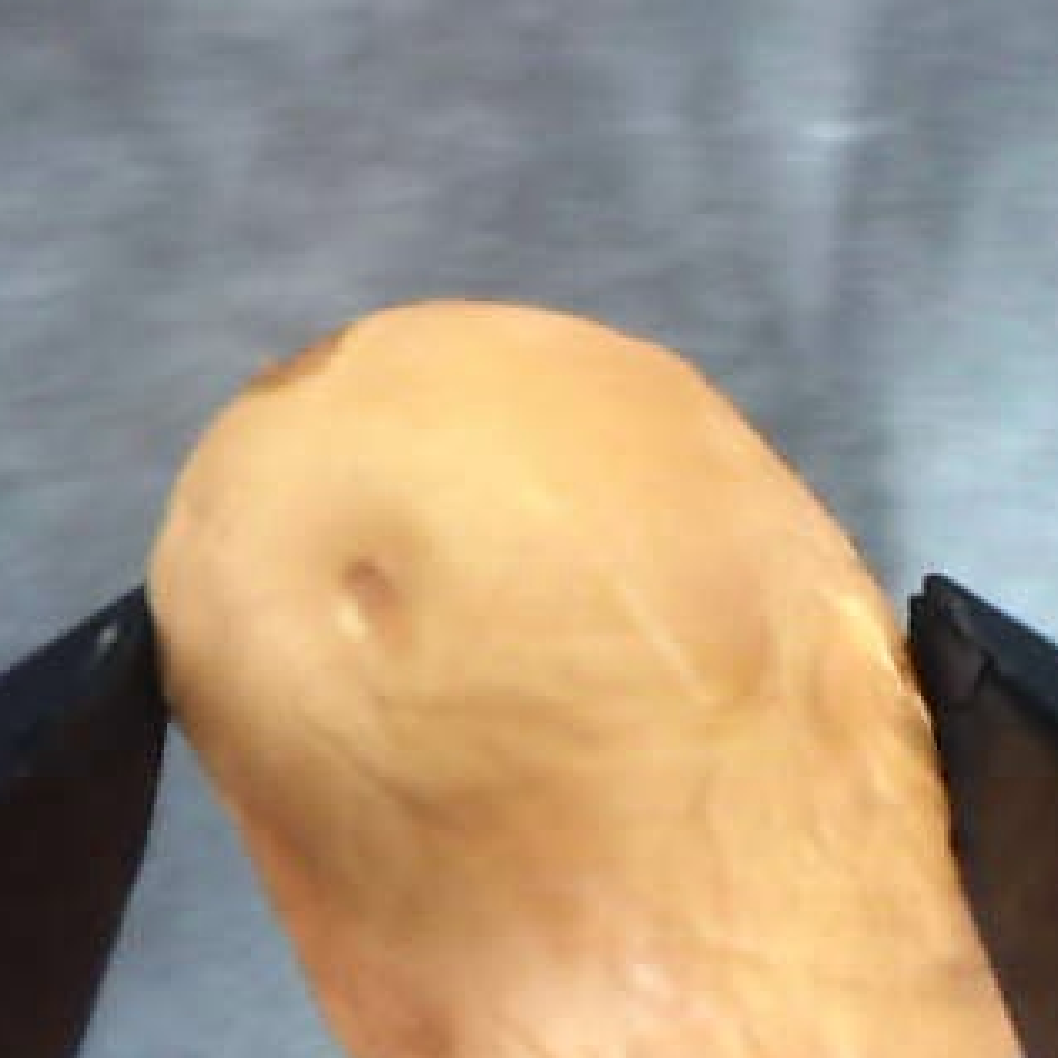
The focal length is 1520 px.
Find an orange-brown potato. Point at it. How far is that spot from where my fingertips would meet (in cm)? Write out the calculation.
Where the fingertips would meet: at (543, 630), depth: about 13.3 cm
Orange-brown potato: at (554, 754), depth: about 10.5 cm
Ahead = object depth - fingertip depth = 10.5 - 13.3 = -2.8 cm
Right of the fingertips: about 0.1 cm
Down from the fingertips: about 0.3 cm
Total distance = sqrt(ahead^2 + right^2 + down^2) = sqrt((-2.8)^2 + 0.1^2 + 0.3^2) = 2.8 cm
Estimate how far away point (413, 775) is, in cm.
10.5
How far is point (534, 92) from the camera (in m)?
0.160
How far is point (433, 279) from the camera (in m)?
0.160
